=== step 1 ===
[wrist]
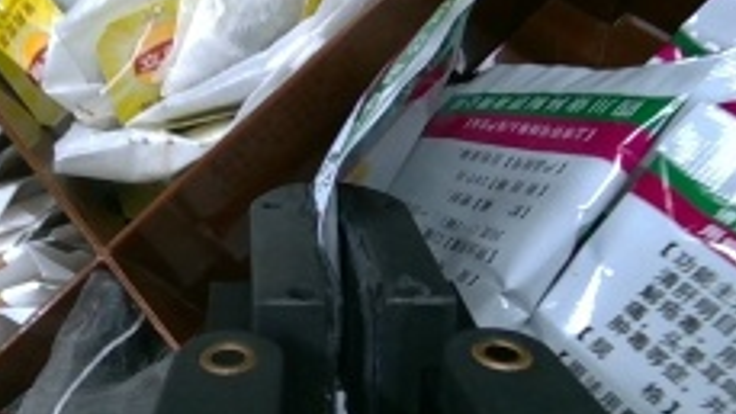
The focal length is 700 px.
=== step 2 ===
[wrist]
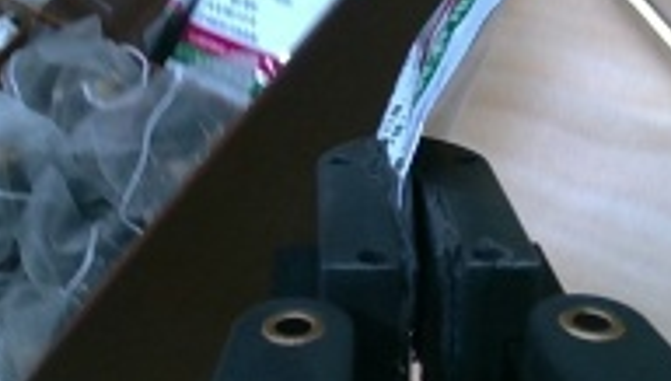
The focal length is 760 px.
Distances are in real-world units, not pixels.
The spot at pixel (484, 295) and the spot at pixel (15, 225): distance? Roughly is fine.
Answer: 17 centimeters
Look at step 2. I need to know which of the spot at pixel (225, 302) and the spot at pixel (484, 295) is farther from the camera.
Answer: the spot at pixel (225, 302)
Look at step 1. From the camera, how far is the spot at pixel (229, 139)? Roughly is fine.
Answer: 12 centimeters
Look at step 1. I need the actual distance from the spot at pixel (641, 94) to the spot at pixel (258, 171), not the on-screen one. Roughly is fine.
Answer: 7 centimeters
